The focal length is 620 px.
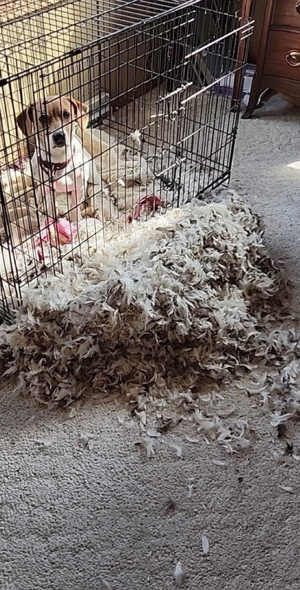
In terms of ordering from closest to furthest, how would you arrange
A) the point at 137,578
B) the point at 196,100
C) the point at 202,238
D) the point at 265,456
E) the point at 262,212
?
the point at 137,578 < the point at 265,456 < the point at 202,238 < the point at 262,212 < the point at 196,100

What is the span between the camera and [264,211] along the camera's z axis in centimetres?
229

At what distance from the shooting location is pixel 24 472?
1.41 metres

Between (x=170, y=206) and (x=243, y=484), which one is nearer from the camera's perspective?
(x=243, y=484)

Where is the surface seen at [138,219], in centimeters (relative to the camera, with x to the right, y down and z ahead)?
(-4, -26, 213)

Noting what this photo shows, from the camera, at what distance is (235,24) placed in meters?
2.46

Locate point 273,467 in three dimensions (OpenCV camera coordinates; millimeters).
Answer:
(288, 401, 1448)

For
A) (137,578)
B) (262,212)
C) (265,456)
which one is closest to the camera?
(137,578)

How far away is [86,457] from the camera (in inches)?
57.1

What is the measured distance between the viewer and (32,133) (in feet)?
6.17

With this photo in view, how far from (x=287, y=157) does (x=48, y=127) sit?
120 centimetres

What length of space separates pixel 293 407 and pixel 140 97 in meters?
1.57

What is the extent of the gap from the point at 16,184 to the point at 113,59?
83cm

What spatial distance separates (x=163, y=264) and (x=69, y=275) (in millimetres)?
277

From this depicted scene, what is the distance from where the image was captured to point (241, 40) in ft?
7.18

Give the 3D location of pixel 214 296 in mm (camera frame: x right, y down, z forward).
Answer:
(183, 4, 1757)

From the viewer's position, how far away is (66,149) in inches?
74.2

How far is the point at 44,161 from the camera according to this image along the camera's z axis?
6.27ft

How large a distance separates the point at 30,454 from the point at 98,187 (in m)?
1.12

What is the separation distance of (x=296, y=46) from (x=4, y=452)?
211 cm

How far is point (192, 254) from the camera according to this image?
183cm
